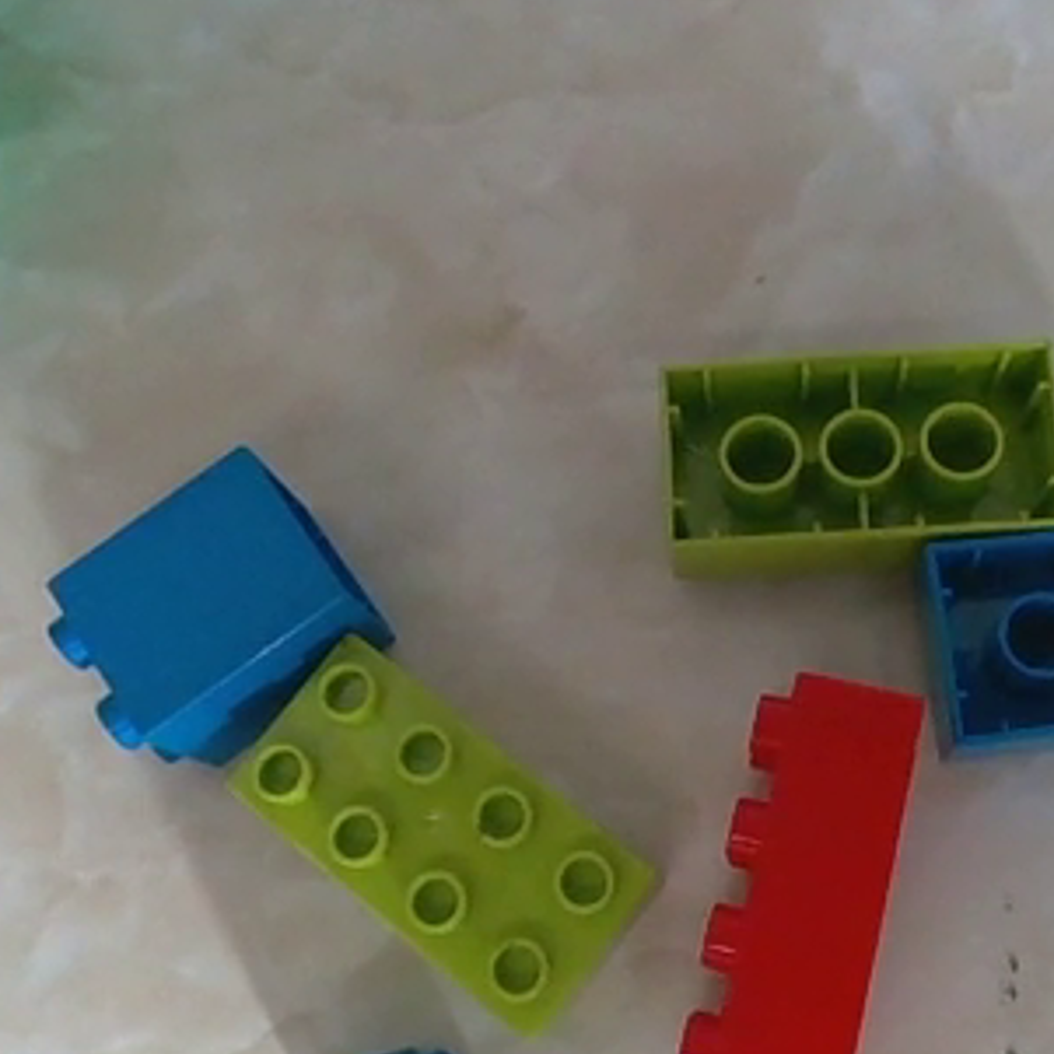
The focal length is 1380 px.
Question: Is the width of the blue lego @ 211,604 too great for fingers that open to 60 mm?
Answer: No.

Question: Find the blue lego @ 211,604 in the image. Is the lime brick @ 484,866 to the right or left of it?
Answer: Right.

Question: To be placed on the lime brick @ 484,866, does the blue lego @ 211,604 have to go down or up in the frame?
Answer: Down.

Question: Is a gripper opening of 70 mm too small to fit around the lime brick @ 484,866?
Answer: No.

